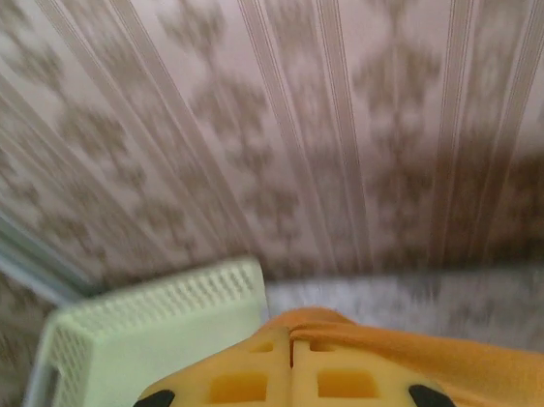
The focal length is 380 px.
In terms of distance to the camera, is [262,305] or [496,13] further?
[262,305]

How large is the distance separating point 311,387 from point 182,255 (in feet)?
1.609

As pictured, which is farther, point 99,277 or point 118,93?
point 99,277

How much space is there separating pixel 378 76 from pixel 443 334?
31.8 centimetres

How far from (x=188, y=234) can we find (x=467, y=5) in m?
0.383

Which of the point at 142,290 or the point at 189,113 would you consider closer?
the point at 189,113

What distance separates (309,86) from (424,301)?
1.044 ft

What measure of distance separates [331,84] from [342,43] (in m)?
0.035

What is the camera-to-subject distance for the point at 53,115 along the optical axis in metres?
0.355

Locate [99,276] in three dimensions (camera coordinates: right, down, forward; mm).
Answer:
(-273, 115, 601)

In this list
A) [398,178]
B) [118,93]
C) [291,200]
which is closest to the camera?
[118,93]

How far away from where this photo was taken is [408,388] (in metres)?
0.062

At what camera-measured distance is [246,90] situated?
12.56 inches

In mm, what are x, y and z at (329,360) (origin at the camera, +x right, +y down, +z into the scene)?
(11, 31, 73)

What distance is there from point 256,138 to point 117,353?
38.6 cm

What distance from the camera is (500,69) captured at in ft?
0.933

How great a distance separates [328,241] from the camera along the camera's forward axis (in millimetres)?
480

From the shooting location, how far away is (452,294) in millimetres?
466

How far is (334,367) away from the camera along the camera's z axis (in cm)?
7.0

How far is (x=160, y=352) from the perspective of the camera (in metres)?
0.521

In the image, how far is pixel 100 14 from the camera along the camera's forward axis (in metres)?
0.278

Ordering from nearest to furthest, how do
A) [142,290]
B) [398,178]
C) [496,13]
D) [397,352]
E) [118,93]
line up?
[397,352], [496,13], [118,93], [398,178], [142,290]

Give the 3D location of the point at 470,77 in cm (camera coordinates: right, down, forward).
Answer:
(15.8, -10.0, 29.2)
